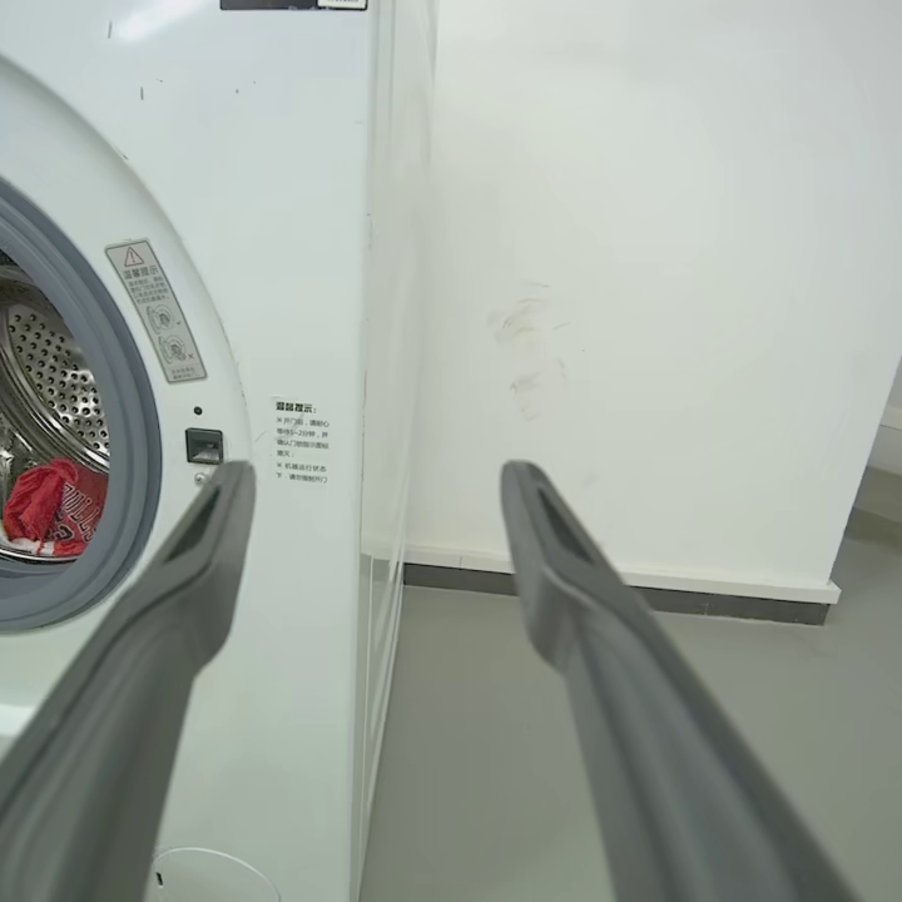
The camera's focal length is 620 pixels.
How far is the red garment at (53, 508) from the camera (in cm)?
54.7
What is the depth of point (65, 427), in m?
0.828
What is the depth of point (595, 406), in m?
0.944
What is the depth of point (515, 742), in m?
0.780
